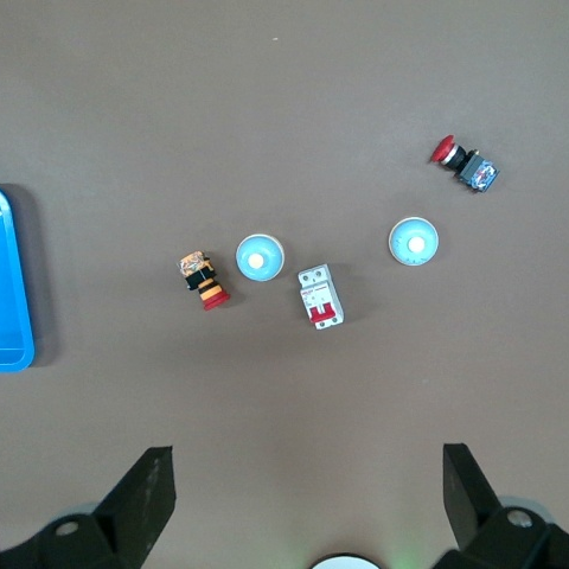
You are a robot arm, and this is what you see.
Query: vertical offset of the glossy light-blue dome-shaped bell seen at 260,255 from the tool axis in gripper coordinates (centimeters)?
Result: 5.0 up
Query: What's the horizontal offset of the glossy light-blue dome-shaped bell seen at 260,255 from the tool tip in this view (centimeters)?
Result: 8.4 left
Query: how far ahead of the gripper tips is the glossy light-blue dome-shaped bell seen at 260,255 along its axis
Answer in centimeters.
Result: 43.1
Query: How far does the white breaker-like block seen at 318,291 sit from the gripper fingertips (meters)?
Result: 0.408
